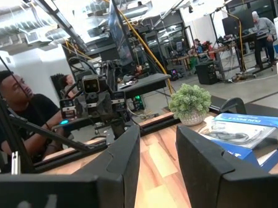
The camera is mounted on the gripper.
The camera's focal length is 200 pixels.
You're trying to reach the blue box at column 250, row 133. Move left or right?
Right
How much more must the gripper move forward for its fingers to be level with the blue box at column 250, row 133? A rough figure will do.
0.27 meters
